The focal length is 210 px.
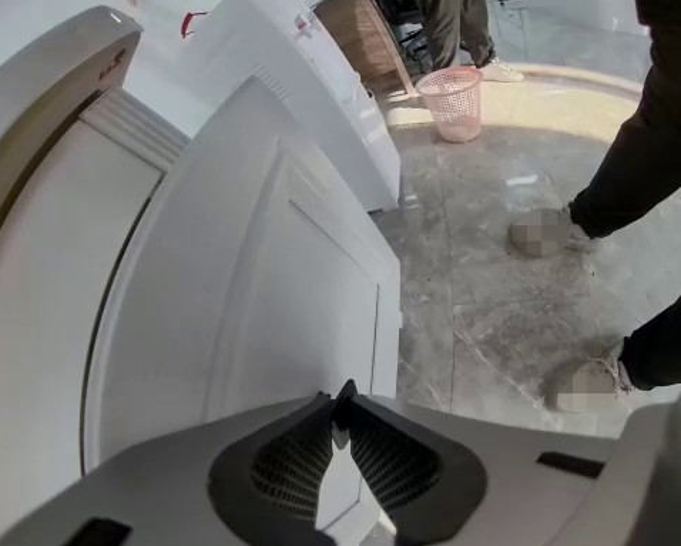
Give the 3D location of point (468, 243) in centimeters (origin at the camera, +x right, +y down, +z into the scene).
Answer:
(41.1, -10.2, 63.7)

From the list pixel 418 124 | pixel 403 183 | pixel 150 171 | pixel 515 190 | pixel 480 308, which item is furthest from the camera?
pixel 418 124

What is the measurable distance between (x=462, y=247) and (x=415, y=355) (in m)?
0.38

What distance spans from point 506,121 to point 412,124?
47.1 cm

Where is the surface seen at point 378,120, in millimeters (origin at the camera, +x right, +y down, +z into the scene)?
(145, -590, 737)

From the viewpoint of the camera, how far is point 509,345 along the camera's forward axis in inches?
18.22

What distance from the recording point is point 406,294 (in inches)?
26.79

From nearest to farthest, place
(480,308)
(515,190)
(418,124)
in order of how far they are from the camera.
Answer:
(480,308) < (515,190) < (418,124)

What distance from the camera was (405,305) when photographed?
0.67 meters

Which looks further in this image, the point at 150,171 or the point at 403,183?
the point at 403,183

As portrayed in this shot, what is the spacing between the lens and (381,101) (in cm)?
128.9

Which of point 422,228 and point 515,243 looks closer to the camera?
point 515,243

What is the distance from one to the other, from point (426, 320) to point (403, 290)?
5.05 inches

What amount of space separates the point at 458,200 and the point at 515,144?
0.39 metres

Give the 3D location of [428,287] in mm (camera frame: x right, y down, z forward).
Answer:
(278, 42, 651)

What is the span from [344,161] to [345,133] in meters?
0.10

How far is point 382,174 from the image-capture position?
714 mm

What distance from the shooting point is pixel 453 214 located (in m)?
0.70

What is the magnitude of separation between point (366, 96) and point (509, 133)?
62.5cm

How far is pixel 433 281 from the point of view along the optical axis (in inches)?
25.54

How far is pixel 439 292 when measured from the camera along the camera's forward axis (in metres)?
0.62

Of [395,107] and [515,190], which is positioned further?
[395,107]

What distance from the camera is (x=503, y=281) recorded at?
53.5 cm
